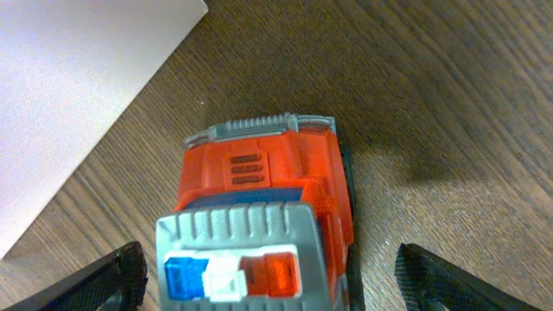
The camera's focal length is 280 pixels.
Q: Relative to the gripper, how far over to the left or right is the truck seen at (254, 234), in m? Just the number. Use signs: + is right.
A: -0.004
